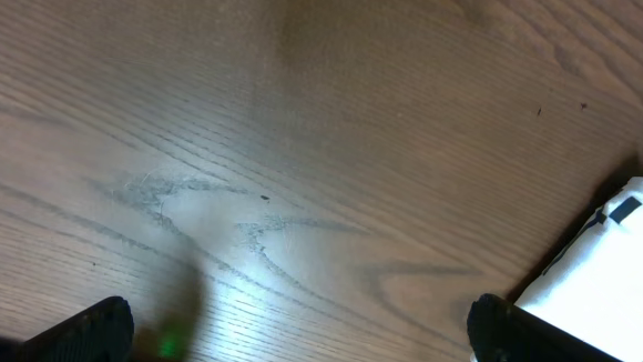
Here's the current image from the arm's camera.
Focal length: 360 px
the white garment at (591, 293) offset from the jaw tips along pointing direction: 18 cm
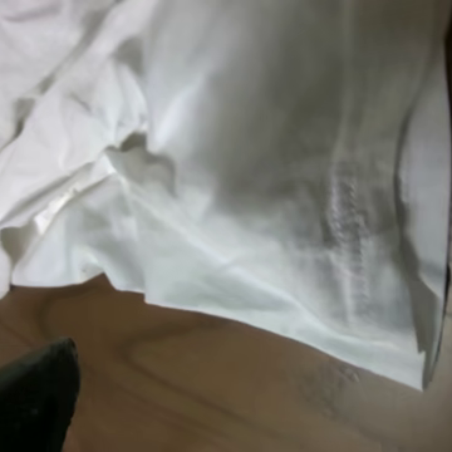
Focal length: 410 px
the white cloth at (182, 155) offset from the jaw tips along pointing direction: 6 cm
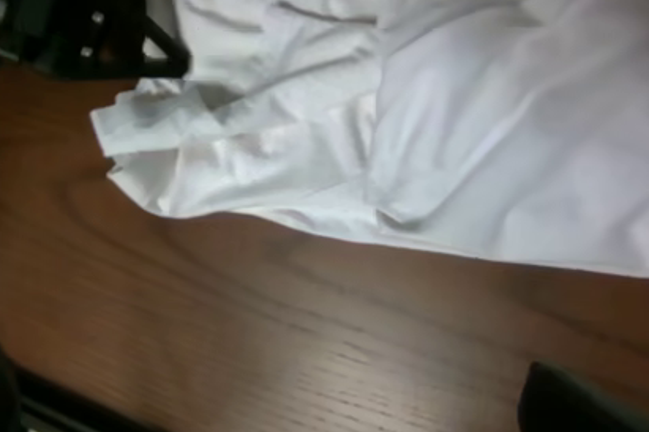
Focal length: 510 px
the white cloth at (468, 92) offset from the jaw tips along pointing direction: 19 cm
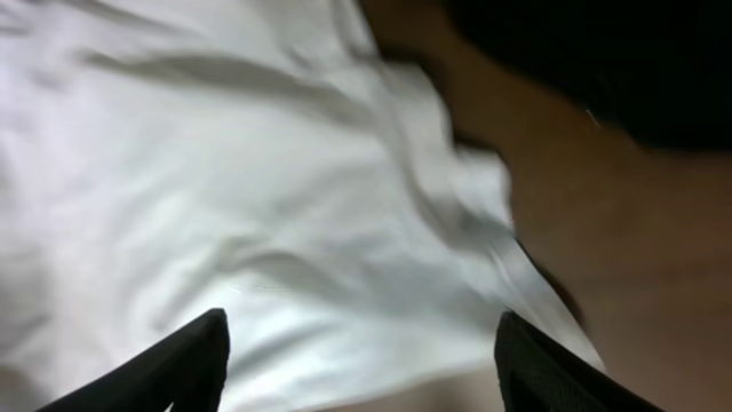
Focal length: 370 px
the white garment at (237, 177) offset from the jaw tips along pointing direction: 16 cm
